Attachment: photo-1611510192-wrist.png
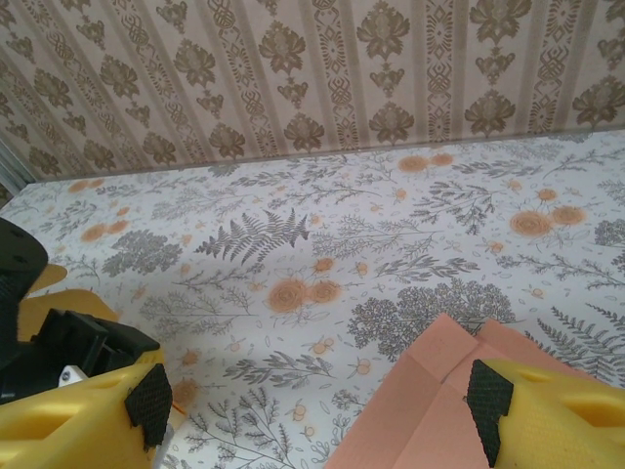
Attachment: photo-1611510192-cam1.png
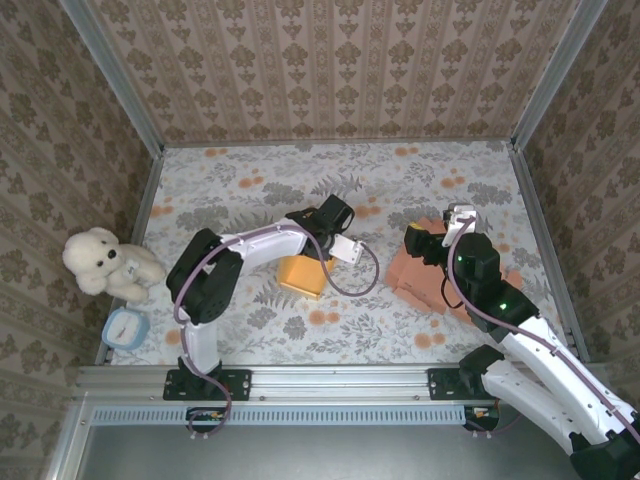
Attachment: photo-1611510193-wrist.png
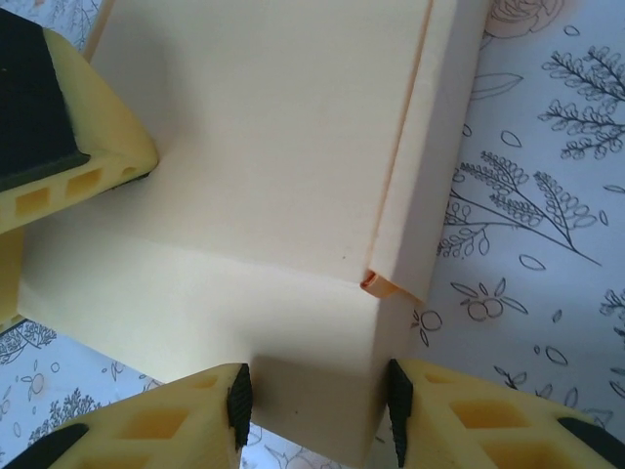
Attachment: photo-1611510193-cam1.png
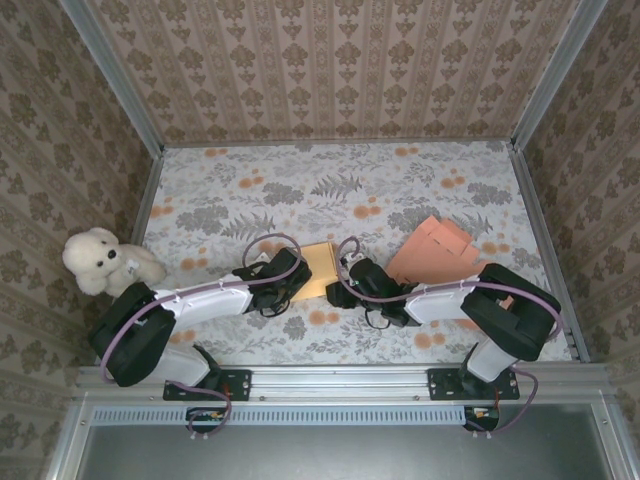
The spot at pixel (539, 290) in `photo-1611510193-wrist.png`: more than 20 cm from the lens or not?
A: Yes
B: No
B
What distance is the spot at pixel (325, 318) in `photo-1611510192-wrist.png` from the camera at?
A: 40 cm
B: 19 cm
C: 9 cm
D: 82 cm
A
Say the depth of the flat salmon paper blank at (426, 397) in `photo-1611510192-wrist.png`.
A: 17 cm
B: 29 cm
B
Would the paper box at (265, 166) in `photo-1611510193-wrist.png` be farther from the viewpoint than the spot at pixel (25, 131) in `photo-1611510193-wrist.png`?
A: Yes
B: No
A
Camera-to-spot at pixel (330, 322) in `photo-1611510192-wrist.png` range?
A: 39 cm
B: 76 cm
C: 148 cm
A
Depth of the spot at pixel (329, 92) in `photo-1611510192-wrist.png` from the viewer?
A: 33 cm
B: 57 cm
B
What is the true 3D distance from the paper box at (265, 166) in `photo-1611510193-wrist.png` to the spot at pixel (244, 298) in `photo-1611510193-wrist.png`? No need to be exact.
4 cm
